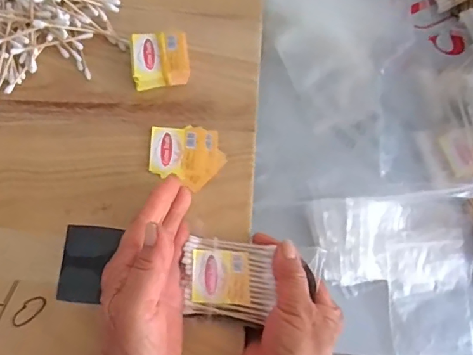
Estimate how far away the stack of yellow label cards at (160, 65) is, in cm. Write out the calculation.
Endpoints: (159, 32), (159, 87)
Physical size ≈ 4.7 cm
Size in pixels = 87 − 32 = 55 px
Focal length ≈ 480 px
Distance = focal length × physical size ÷ size in pixels = 480 × 4.7 ÷ 55 = 41.0 cm
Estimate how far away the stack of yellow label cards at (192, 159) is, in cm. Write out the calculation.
Endpoints: (148, 159), (226, 159)
Physical size ≈ 6.5 cm
Size in pixels = 226 − 148 = 78 px
Distance = focal length × physical size ÷ size in pixels = 480 × 6.5 ÷ 78 = 40.0 cm
